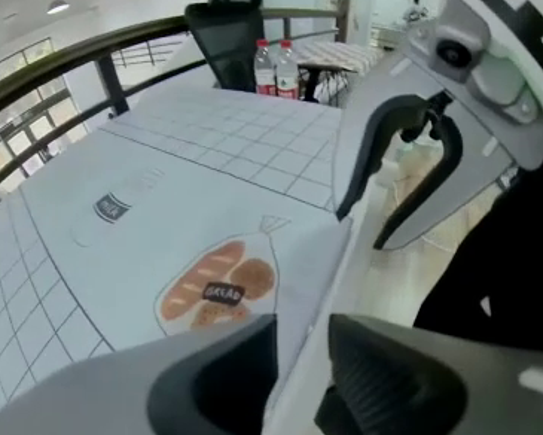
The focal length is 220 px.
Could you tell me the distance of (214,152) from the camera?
43.7 centimetres

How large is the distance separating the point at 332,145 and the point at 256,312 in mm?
348

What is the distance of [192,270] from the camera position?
26.9 centimetres

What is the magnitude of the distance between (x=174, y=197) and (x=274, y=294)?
23.1 centimetres

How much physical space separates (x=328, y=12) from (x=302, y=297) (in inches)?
104.66

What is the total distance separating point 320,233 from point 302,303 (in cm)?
9.8

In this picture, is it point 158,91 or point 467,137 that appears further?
point 158,91

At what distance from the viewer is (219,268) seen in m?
0.268

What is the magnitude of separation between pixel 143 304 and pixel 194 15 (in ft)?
3.043

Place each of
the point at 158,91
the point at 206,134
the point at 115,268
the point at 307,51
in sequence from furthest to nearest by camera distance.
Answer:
the point at 307,51
the point at 158,91
the point at 206,134
the point at 115,268

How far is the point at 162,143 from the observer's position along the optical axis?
1.574ft

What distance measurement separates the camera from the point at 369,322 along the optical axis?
99 mm

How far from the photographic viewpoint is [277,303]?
23.6 cm

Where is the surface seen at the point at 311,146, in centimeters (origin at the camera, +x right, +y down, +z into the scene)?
(8.0, -14.3, 43.0)

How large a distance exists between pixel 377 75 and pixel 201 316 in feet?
0.869

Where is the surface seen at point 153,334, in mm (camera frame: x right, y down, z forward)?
(-129, 127, 219)

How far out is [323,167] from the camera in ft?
1.256

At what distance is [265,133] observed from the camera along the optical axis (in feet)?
1.559

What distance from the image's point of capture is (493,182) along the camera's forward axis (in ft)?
0.280

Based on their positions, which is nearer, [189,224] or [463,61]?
[463,61]

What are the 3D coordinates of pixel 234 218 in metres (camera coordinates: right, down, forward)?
(-0.053, 0.001, 0.320)

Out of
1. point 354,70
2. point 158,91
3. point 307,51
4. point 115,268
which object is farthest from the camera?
point 307,51

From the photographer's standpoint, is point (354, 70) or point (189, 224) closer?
point (189, 224)
